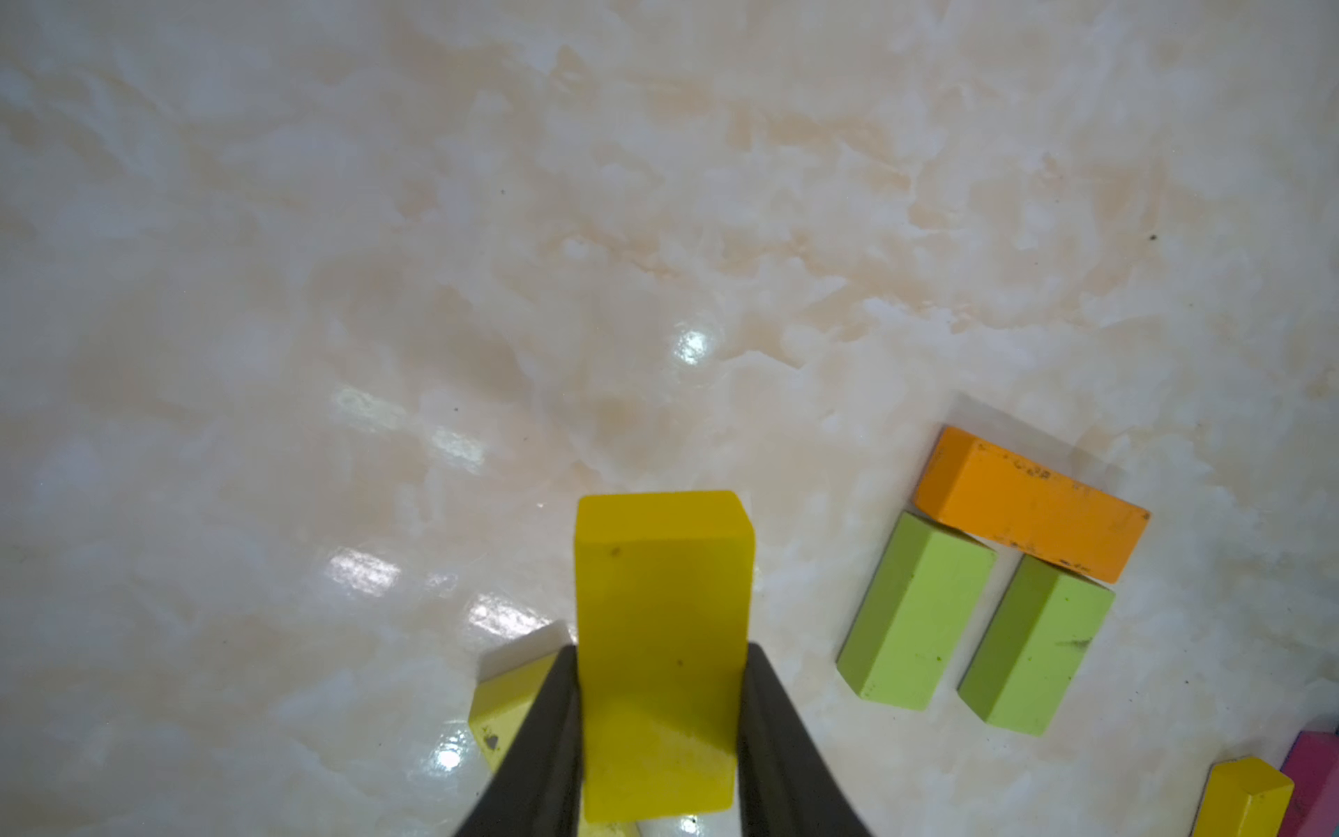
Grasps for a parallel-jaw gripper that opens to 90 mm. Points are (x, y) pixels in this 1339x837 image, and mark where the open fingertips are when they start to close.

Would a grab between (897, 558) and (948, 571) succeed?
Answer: No

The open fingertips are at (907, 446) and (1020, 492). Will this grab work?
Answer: No

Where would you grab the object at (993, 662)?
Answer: [[816, 589], [993, 597]]

